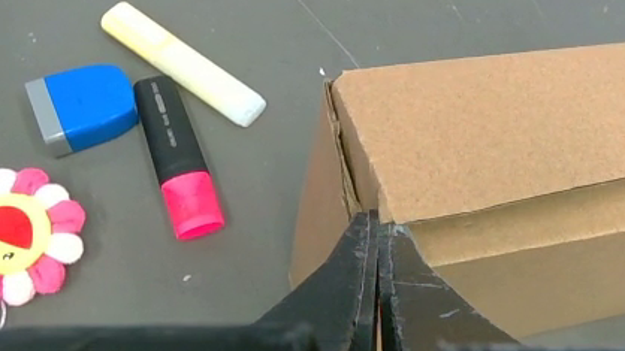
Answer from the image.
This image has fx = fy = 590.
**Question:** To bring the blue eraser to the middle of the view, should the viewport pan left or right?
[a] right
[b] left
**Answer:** b

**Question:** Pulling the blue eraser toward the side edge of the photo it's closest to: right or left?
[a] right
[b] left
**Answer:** b

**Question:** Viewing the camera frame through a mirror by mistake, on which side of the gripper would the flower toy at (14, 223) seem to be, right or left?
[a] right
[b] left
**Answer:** a

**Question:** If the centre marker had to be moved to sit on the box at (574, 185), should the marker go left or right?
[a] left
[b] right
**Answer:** b

